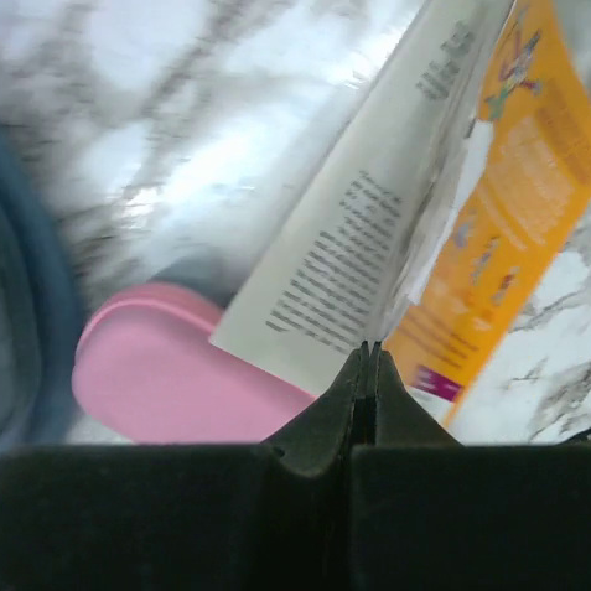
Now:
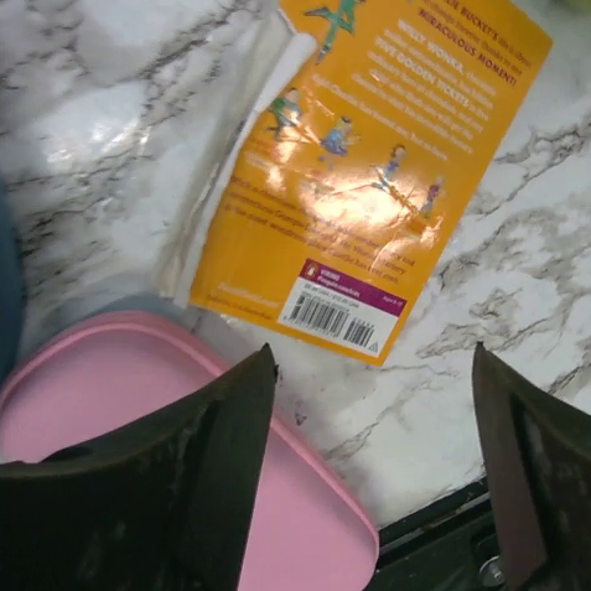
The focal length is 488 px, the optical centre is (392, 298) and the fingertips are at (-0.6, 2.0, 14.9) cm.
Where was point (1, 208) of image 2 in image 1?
[53, 240]
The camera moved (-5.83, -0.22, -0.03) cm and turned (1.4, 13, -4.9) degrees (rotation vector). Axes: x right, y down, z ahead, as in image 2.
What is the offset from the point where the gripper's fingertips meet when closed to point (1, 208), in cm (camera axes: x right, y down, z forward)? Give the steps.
Same point in image 1: (53, 240)
Lens distortion: small
Without the rotation = (53, 240) rotated by (-1.4, -13, 4.9) degrees = (-136, 200)
Shift in x = -136 - 1 = -137 px
Pixels from centre = -136 - 392 = -528 px
Depth = (focal length × move right - pixels from centre × move ahead) / shift = (488 × (-5.83) - (-528) × (-0.03)) / (-137) = (-2845.04 - 15.84) / (-137) = -2860.88 / (-137) = 20.9 cm
Right of the camera ≈ -17.0 cm
Down from the camera ≈ -3.9 cm
Offset = (right, down, depth) - fingertips = (-17.0, -3.9, 20.9) - (-0.6, 2.0, 14.9) = (-16.4, -5.9, 6.0) cm
If I closed now, would that point be between the fingertips? no
